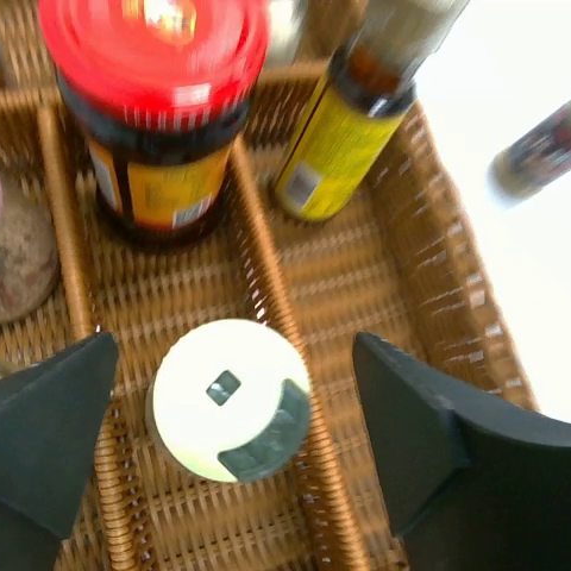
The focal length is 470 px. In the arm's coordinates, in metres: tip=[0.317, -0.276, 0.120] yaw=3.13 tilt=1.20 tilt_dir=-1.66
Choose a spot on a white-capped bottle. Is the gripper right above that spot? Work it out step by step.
White-capped bottle: pixel (228, 403)
Spot straight below the gripper: (232, 343)
Error right in the picture ≈ -0.003 m
Error up in the picture ≈ -0.020 m
Picture right, in the arm's axes = (cos(yaw), sin(yaw)) = (cos(3.13), sin(3.13)) = (-1.000, 0.012)
Picture up, in the arm's axes = (-sin(yaw), cos(yaw)) = (-0.012, -1.000)
Move = error right × picture right + error up × picture up = -0.003 × (-1.000, 0.012) + (-0.020) × (-0.012, -1.000) = (0.003, 0.020) m
Goal = tip + move = (0.317, -0.276) + (0.003, 0.020) = (0.320, -0.256) m
Length of the move = √(0.003² + 0.020²) = 0.02022 m
Lined up (within 0.02 m)? 0.02022 ≥ 0.02, so no
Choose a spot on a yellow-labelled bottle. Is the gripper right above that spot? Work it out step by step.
Yellow-labelled bottle: pixel (327, 148)
Spot straight below the gripper: (232, 343)
Error right in the picture ≈ 0.044 m
Error up in the picture ≈ 0.093 m
Picture right, in the arm's axes = (cos(yaw), sin(yaw)) = (cos(3.13), sin(3.13)) = (-1.000, 0.012)
Picture up, in the arm's axes = (-sin(yaw), cos(yaw)) = (-0.012, -1.000)
Move = error right × picture right + error up × picture up = 0.044 × (-1.000, 0.012) + 0.093 × (-0.012, -1.000) = (-0.045, -0.092) m
Goal = tip + move = (0.317, -0.276) + (-0.045, -0.092) = (0.272, -0.368) m
Length of the move = √((-0.045)² + (-0.092)²) = 0.102 m
Lined up (within 0.02 m)? 0.102 ≥ 0.02, so no
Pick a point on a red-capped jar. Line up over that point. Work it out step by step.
Red-capped jar: pixel (155, 83)
Spot straight below the gripper: (232, 343)
Error right in the picture ≈ -0.030 m
Error up in the picture ≈ 0.065 m
Picture right, in the arm's axes = (cos(yaw), sin(yaw)) = (cos(3.13), sin(3.13)) = (-1.000, 0.012)
Picture up, in the arm's axes = (-sin(yaw), cos(yaw)) = (-0.012, -1.000)
Move = error right × picture right + error up × picture up = -0.030 × (-1.000, 0.012) + 0.065 × (-0.012, -1.000) = (0.029, -0.065) m
Goal = tip + move = (0.317, -0.276) + (0.029, -0.065) = (0.346, -0.341) m
Length of the move = √(0.029² + (-0.065)²) = 0.071 m
Lined up to begin with (within 0.02 m)? 0.071 ≥ 0.02, so no
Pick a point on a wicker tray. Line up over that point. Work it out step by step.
Wicker tray: pixel (464, 345)
Spot straight below the gripper: (232, 343)
Error right in the picture ≈ 0.129 m
Error up in the picture ≈ 0.015 m
Picture right, in the arm's axes = (cos(yaw), sin(yaw)) = (cos(3.13), sin(3.13)) = (-1.000, 0.012)
Picture up, in the arm's axes = (-sin(yaw), cos(yaw)) = (-0.012, -1.000)
Move = error right × picture right + error up × picture up = 0.129 × (-1.000, 0.012) + 0.015 × (-0.012, -1.000) = (-0.129, -0.013) m
Goal = tip + move = (0.317, -0.276) + (-0.129, -0.013) = (0.188, -0.289) m
Length of the move = √((-0.129)² + (-0.013)²) = 0.130 m
Lined up to begin with (within 0.02 m)? 0.130 ≥ 0.02, so no
